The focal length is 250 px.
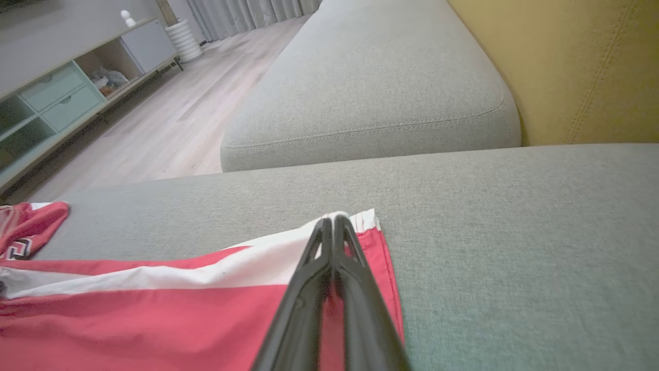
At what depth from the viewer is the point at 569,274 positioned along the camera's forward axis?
0.522 feet

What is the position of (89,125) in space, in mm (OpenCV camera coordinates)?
(-2084, -700, 2117)

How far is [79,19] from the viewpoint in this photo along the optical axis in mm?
2008

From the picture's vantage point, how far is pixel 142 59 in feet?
7.211

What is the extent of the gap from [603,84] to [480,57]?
0.228 meters

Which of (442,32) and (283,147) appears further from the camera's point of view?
(442,32)

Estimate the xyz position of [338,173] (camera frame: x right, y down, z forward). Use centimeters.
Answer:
(1.0, -3.8, 29.5)

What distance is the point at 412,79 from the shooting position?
443 mm

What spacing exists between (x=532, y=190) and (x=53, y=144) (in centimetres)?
247.5

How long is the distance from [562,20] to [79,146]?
2767 mm

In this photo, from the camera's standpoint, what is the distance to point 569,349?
0.134 meters

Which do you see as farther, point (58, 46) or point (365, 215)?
point (58, 46)

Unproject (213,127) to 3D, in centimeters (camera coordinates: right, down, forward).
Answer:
(-67.0, -45.7, 145.7)

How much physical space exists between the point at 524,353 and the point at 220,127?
1.590 meters

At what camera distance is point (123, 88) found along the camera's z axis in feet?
6.793

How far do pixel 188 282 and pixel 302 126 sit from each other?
1.129ft

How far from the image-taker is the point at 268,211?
0.269 metres

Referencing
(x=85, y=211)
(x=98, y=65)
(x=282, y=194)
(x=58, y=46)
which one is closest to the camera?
(x=282, y=194)

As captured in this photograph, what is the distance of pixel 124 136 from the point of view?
69.15 inches

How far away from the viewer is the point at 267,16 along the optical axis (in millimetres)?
3097

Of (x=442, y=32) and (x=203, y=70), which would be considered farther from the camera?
(x=203, y=70)

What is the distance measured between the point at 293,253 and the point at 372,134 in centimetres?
29.4

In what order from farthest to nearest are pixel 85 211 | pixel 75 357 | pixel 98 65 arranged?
pixel 98 65, pixel 85 211, pixel 75 357
